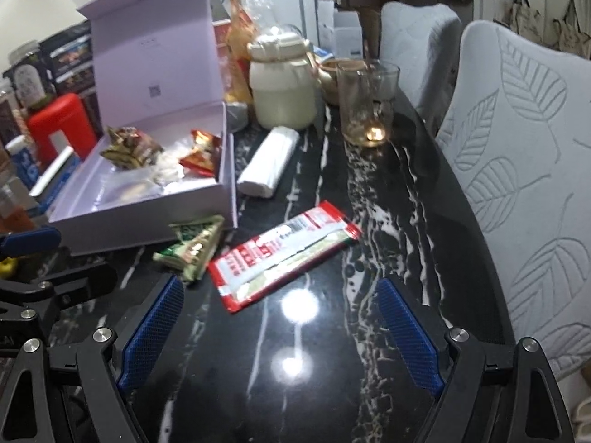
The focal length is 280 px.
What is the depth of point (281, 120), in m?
0.403
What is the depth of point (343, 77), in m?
0.331
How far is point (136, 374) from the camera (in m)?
0.066
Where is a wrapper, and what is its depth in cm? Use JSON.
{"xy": [281, 254], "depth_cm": 24.2}
